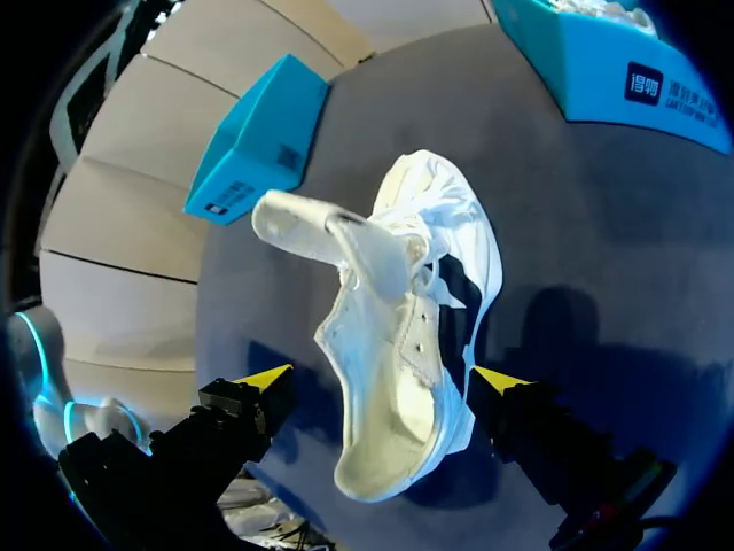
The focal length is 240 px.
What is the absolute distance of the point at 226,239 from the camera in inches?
21.54

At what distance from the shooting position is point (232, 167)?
303 mm

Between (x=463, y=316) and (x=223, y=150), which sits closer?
(x=463, y=316)

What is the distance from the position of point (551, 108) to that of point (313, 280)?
38.1cm

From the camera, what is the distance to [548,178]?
6.96 inches

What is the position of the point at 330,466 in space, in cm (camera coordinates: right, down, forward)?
(-7.3, 26.0, 26.3)

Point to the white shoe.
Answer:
[401,334]

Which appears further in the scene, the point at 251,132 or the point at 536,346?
the point at 251,132

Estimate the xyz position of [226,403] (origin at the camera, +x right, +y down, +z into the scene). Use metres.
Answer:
(-0.052, 0.040, 0.060)

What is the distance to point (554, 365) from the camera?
0.515 feet

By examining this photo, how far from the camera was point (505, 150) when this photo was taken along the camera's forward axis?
20.3cm

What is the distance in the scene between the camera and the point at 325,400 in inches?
11.10

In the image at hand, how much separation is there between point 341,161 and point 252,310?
308 millimetres

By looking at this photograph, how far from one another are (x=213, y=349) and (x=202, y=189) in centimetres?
41.3

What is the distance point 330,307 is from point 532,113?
0.345 meters

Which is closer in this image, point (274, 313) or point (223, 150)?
point (274, 313)

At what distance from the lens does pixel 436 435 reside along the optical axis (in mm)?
124

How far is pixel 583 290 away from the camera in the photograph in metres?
0.152
